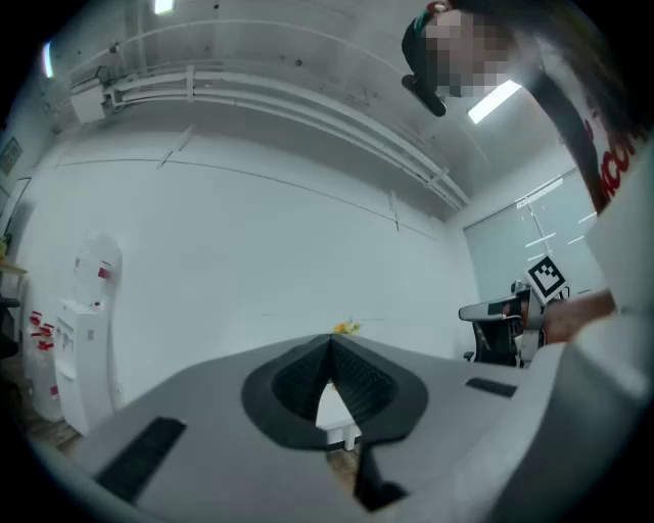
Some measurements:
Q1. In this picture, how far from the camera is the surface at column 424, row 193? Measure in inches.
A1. 87.3 in

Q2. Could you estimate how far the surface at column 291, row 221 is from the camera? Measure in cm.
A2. 108.0 cm

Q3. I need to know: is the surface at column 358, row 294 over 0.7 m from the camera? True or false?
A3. true

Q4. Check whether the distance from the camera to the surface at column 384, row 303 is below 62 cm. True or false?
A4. false

